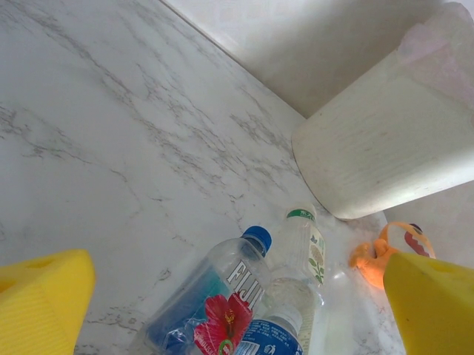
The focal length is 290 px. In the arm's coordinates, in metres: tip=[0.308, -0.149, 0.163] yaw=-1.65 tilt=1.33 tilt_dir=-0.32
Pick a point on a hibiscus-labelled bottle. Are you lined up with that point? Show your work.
Hibiscus-labelled bottle: at (204, 319)
Going straight down, the gripper lands at: (70, 337)
Error right in the picture ≈ 0.063 m
Error up in the picture ≈ 0.013 m
Picture right, in the arm's axes = (cos(yaw), sin(yaw)) = (cos(-1.65), sin(-1.65)) = (-0.079, -0.997)
Picture up, in the arm's axes = (-sin(yaw), cos(yaw)) = (0.997, -0.079)
Move = error right · picture right + error up · picture up = 0.063 · (-0.079, -0.997) + 0.013 · (0.997, -0.079) = (0.008, -0.064) m
Goal = tip + move = (0.308, -0.149) + (0.008, -0.064) = (0.316, -0.213) m
Length of the move = √(0.008² + (-0.064)²) = 0.064 m
Lined up (within 0.02 m)? 0.064 ≥ 0.02, so no
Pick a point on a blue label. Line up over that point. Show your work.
Blue label: at (265, 338)
Going straight down, the gripper lands at: (70, 337)
Error right in the picture ≈ 0.122 m
Error up in the picture ≈ 0.012 m
Picture right, in the arm's axes = (cos(yaw), sin(yaw)) = (cos(-1.65), sin(-1.65)) = (-0.079, -0.997)
Picture up, in the arm's axes = (-sin(yaw), cos(yaw)) = (0.997, -0.079)
Move = error right · picture right + error up · picture up = 0.122 · (-0.079, -0.997) + 0.012 · (0.997, -0.079) = (0.002, -0.123) m
Goal = tip + move = (0.308, -0.149) + (0.002, -0.123) = (0.310, -0.272) m
Length of the move = √(0.002² + (-0.123)²) = 0.123 m
Lined up to begin with (within 0.02 m)? 0.123 ≥ 0.02, so no
